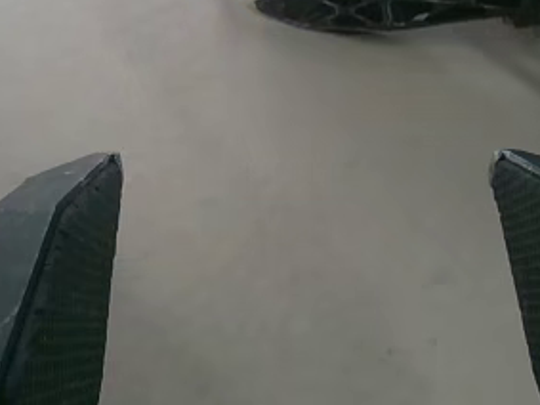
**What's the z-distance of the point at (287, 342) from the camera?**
17.0 cm or so.

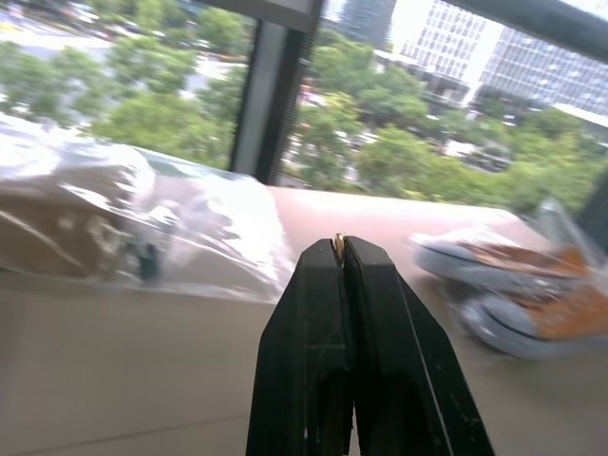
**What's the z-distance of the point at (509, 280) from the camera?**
36.2 cm or so.

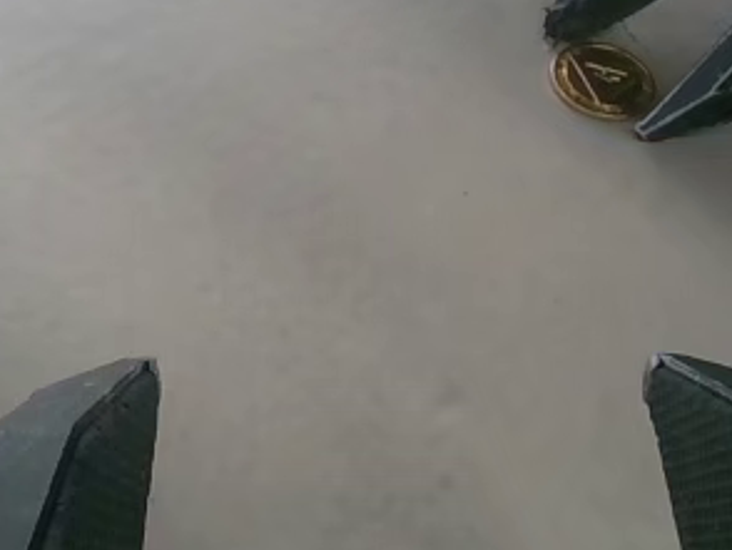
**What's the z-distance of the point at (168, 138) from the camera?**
19.4 cm or so.

